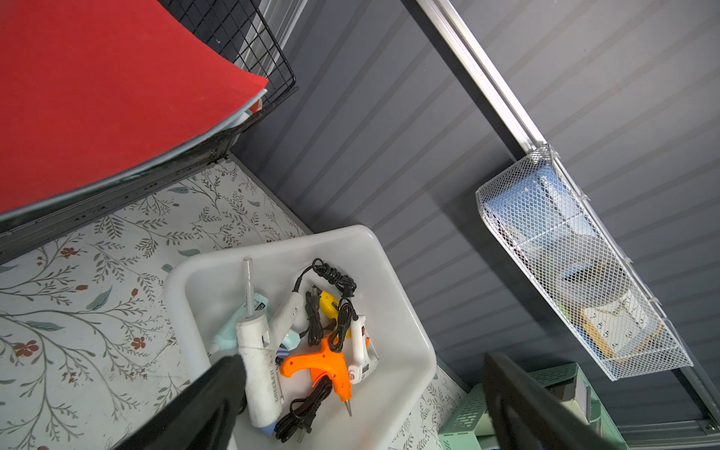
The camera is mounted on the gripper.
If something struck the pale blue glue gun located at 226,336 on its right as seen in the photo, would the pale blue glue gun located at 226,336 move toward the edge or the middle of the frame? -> The edge.
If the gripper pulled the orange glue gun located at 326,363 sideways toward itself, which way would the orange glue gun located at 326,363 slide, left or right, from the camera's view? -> Right.
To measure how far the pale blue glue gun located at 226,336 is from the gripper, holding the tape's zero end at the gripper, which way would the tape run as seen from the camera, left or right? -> Left.
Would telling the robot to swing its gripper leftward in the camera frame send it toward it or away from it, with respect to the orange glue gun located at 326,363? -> Toward it.
